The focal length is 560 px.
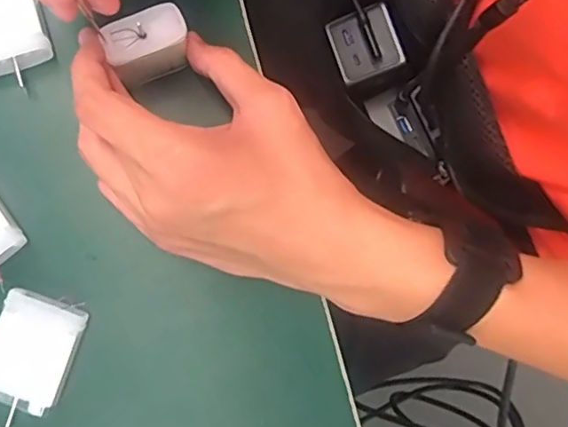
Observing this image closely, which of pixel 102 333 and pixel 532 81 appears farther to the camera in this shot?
pixel 532 81

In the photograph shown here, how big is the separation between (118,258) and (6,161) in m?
0.083

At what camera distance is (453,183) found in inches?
16.63

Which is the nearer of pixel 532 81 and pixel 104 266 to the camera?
pixel 104 266

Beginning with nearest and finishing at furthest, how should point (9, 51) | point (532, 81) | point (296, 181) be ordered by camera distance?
point (296, 181), point (9, 51), point (532, 81)

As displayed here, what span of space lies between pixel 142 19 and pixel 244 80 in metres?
0.057

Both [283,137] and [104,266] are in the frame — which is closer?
[283,137]

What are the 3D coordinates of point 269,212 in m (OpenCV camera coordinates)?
(-0.007, -0.001, 0.246)

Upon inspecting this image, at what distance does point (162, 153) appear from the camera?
22.1 centimetres

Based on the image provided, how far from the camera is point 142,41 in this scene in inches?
10.10

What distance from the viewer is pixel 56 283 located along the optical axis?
0.286 metres

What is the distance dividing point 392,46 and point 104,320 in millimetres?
269

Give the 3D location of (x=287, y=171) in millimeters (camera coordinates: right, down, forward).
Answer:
(1, -19, 250)

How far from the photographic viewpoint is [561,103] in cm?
33.9

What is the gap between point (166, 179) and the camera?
0.227 meters

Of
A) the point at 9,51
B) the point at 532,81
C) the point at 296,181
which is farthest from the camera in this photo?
the point at 532,81

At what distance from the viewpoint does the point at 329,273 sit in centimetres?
26.6

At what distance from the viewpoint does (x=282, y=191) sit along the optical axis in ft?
0.809

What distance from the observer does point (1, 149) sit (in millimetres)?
289

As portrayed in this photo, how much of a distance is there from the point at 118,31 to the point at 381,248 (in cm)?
15.7

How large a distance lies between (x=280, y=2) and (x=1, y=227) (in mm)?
300

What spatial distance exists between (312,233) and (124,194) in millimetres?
88

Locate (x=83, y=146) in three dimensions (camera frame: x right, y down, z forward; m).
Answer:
(-0.096, -0.032, 0.259)
